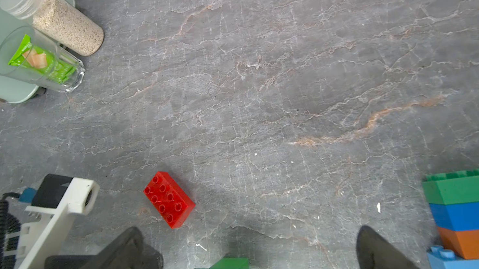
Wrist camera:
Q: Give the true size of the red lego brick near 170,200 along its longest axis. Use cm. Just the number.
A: 6
